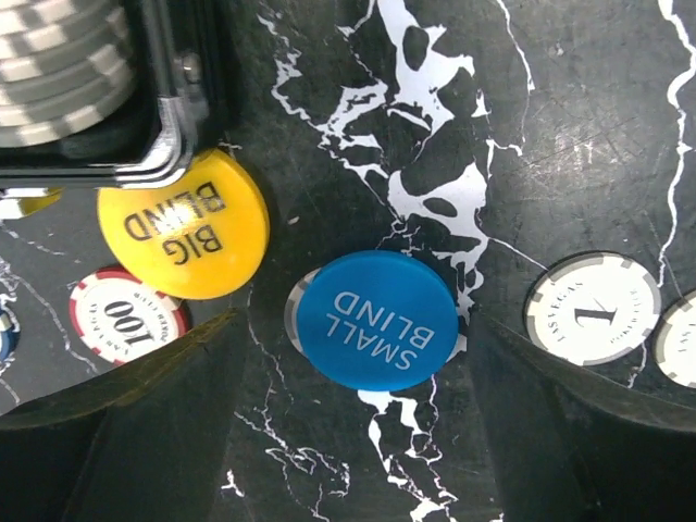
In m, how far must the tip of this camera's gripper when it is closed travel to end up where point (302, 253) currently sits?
0.03

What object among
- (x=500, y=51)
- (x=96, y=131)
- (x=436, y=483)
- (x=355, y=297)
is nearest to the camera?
(x=96, y=131)

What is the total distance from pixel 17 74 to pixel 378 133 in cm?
7.9

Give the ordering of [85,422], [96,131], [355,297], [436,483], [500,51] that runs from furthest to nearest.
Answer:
[436,483] > [355,297] > [500,51] > [96,131] > [85,422]

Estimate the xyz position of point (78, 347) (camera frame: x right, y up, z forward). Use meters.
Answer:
(-0.097, -0.031, 0.171)

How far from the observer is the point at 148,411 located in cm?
8.4

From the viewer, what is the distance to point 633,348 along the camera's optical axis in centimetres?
15.0

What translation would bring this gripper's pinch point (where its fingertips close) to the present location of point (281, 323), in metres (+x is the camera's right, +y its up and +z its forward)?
(-0.025, -0.002, 0.009)

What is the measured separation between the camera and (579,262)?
135 mm

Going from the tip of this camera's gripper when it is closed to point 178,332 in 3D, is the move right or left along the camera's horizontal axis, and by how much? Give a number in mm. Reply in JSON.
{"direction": "left", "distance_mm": 59}

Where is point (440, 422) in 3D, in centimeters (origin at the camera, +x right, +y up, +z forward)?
(3.4, -5.9, 17.1)

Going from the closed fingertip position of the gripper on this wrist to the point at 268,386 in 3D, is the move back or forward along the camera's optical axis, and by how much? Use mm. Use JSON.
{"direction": "forward", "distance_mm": 22}

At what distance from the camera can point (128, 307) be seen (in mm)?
157

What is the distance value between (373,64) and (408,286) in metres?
0.06

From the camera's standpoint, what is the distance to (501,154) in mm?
126

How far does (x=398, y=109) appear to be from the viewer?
12.3 centimetres

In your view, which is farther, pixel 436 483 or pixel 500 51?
pixel 436 483

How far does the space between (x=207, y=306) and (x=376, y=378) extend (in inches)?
2.41

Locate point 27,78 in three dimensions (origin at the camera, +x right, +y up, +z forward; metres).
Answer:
(-0.058, 0.033, 0.087)

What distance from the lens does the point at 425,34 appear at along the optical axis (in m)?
0.12

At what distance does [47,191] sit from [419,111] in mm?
91

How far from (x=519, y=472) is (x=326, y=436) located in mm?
95

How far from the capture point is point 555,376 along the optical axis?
0.09m

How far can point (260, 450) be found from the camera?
0.613 ft

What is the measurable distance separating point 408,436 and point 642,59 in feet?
0.46

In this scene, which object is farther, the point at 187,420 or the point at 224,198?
the point at 224,198
